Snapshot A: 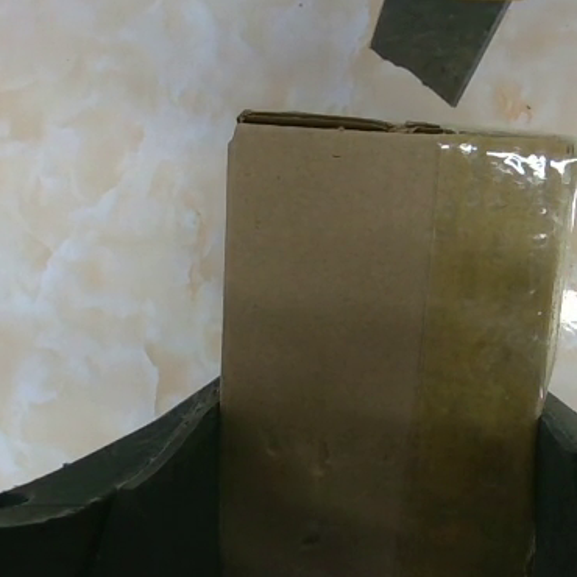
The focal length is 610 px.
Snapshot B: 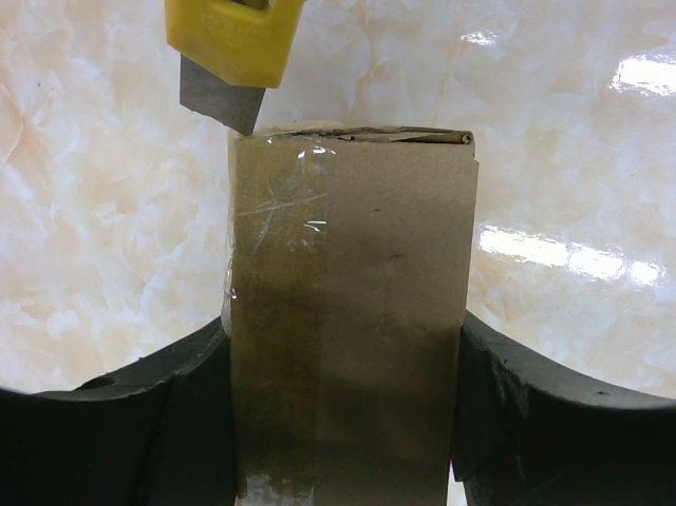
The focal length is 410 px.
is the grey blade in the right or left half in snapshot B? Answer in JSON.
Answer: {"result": "left"}
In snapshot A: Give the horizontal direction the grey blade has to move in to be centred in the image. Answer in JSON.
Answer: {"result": "left"}
